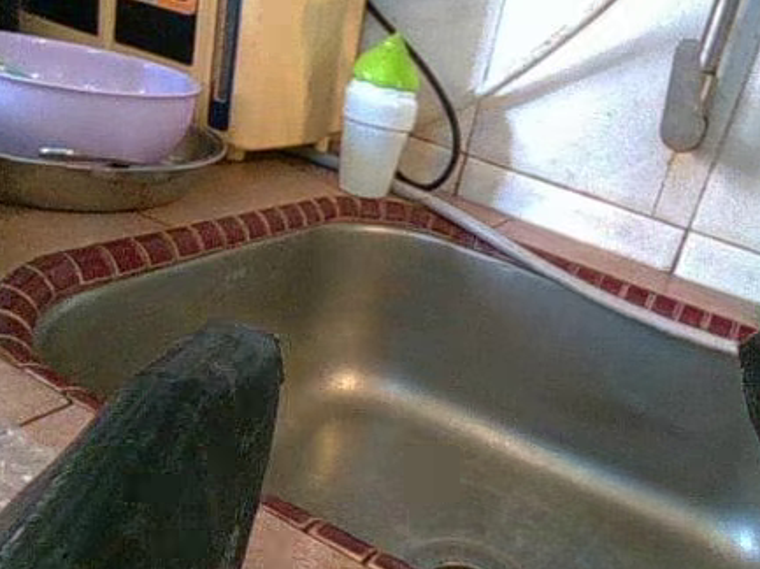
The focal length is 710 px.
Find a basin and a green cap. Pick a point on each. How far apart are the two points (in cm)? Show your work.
Basin: pixel (523, 441), depth ≈ 51.2 cm
Green cap: pixel (387, 67), depth ≈ 48.4 cm
Gap across the image ≈ 28.0 cm
Depth gap = 51.2 - 48.4 = 2.8 cm
Distance = sqrt(gap across the image^2 + depth gap^2) = sqrt(28.0^2 + 2.8^2) = 28.1 cm
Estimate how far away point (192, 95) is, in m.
0.388
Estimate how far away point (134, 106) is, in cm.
35.5
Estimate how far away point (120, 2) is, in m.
0.475
